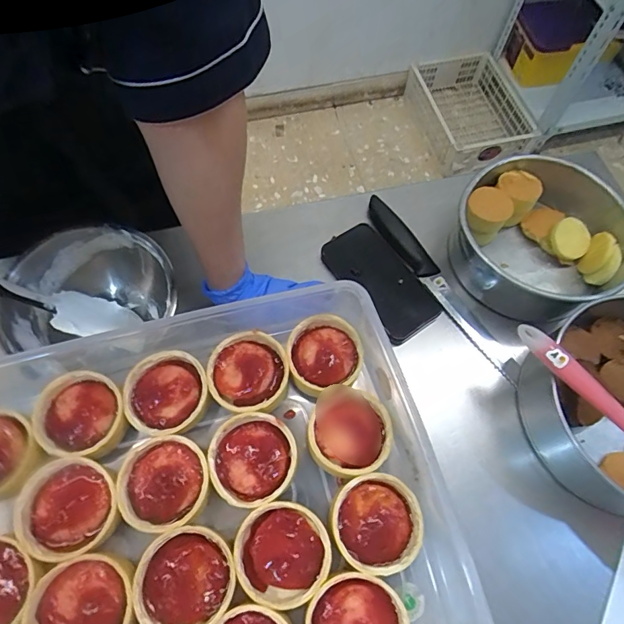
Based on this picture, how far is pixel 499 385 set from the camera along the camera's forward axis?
1.587ft

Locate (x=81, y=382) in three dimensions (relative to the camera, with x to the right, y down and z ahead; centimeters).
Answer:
(-19.1, 5.9, 36.5)

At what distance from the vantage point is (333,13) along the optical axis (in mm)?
1360

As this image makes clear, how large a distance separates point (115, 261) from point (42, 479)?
0.235 metres

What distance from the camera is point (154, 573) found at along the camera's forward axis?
311mm

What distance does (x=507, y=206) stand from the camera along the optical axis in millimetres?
511

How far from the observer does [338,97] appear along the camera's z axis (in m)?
1.675

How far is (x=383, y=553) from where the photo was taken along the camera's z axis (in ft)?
1.052

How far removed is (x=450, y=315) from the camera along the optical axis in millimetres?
506

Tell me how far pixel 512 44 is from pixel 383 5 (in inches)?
19.13

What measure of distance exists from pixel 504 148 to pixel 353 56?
0.616 meters

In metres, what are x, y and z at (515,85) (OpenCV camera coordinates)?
(0.712, -0.792, 1.537)

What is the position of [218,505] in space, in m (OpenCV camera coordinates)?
(-0.074, 0.152, 0.345)

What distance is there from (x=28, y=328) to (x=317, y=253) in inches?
12.63

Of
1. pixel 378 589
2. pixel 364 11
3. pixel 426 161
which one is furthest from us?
pixel 426 161

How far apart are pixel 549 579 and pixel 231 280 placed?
1.319 feet

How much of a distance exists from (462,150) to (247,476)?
139.1cm

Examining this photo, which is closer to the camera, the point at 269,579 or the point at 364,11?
the point at 269,579

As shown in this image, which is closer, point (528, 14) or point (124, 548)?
point (124, 548)

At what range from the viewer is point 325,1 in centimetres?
134.0

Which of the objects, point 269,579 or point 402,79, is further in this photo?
point 402,79

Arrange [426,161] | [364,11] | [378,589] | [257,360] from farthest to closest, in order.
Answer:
[426,161] → [364,11] → [257,360] → [378,589]

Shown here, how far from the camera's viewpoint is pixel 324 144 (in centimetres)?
159.8
